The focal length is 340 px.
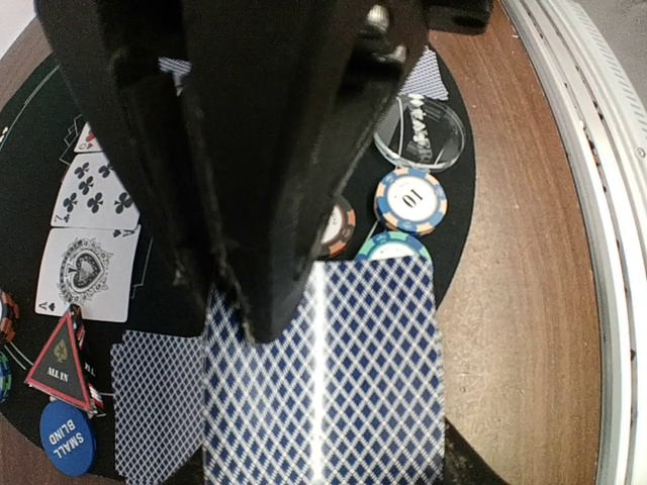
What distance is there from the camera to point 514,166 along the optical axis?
20.6cm

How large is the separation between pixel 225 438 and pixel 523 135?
0.843ft

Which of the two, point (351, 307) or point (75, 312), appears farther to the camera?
point (75, 312)

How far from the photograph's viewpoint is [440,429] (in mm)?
68

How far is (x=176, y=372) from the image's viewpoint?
6.27 inches

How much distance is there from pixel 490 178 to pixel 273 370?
0.626 feet

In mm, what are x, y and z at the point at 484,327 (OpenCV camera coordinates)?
(84, 41, 171)

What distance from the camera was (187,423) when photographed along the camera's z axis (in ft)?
0.494

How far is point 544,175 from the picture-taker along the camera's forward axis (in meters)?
0.204

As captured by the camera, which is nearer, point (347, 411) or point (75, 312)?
point (347, 411)

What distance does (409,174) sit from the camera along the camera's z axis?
18.8cm

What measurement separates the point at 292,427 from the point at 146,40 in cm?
7.7

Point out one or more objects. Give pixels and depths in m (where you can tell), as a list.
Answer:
- clear disc (420, 131)
- red triangle marker (62, 349): 0.153 m

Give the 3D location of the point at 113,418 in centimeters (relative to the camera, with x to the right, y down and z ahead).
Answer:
(-12.4, 9.4, 15.0)

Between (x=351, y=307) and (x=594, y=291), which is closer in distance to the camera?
(x=351, y=307)

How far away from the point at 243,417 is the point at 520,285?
17.3 centimetres

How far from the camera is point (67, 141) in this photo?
21.5 cm

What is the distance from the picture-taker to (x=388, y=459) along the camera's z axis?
2.59 inches
